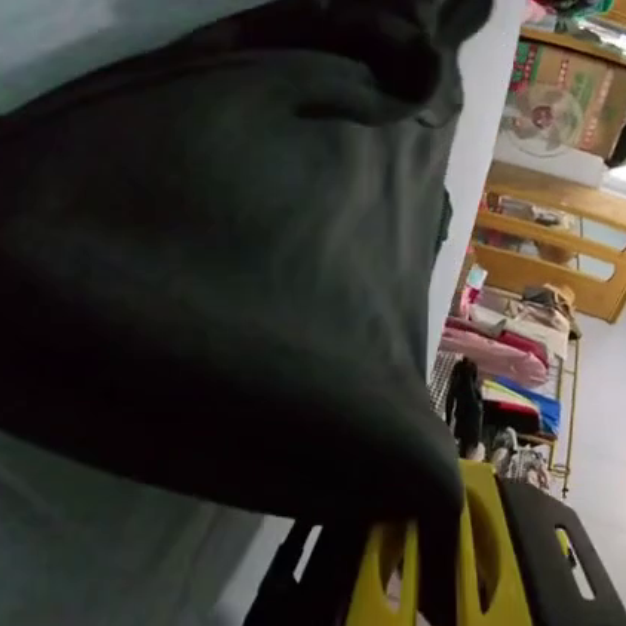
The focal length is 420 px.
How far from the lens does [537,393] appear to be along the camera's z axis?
235.4 centimetres

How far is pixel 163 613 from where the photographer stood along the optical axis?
14.2 centimetres

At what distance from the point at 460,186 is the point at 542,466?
1873 millimetres

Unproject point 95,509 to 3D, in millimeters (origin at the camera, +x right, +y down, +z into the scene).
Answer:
(-71, 53, 115)

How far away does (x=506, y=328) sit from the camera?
8.229 feet

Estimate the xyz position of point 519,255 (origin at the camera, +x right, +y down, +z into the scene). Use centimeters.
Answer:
(165.9, -56.5, 329.0)

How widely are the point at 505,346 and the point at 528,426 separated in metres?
0.542

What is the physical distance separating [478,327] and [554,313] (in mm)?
685

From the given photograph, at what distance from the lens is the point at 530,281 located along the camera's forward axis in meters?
3.324

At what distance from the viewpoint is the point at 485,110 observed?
0.726 m

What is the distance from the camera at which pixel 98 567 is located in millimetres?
113

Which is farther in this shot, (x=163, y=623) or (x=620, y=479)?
(x=620, y=479)

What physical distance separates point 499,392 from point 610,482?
1.135 metres

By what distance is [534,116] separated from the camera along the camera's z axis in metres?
2.178

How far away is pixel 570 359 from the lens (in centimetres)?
288.0

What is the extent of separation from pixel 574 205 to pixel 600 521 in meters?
2.388

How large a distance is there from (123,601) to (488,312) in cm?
284.4

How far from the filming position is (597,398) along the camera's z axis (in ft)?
8.688

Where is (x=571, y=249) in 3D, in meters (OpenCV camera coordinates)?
(2.062, -0.668, 3.126)

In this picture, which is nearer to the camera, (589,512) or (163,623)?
(163,623)
